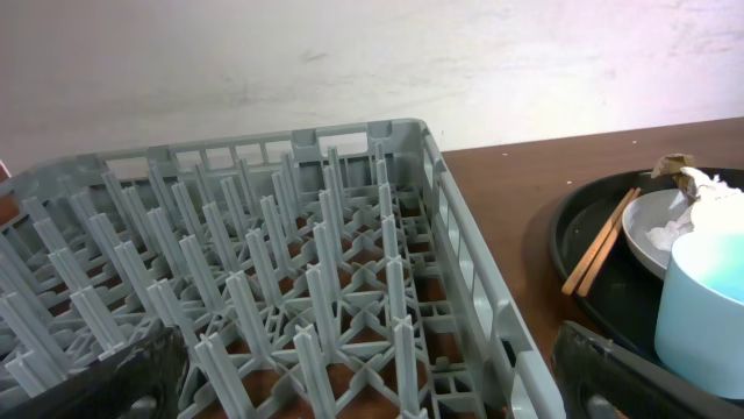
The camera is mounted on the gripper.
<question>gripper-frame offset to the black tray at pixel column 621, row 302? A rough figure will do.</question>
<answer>8 inches right, 5 inches down, 7 inches forward</answer>
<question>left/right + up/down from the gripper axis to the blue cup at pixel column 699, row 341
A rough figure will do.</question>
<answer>8 inches right, 4 inches down</answer>
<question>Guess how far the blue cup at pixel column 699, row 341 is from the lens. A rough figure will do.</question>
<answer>9 inches</answer>
